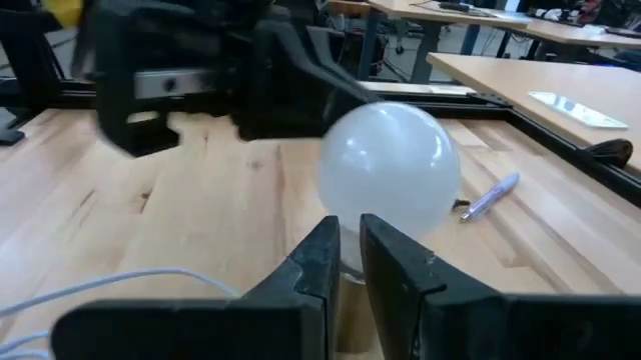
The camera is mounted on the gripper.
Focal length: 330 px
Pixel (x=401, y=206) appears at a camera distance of 12 centimetres.
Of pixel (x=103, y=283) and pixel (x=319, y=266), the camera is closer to pixel (x=319, y=266).
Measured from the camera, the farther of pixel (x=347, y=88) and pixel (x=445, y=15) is pixel (x=445, y=15).
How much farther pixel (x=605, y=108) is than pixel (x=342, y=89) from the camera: 52 centimetres.
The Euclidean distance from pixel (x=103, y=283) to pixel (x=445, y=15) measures 195 centimetres.
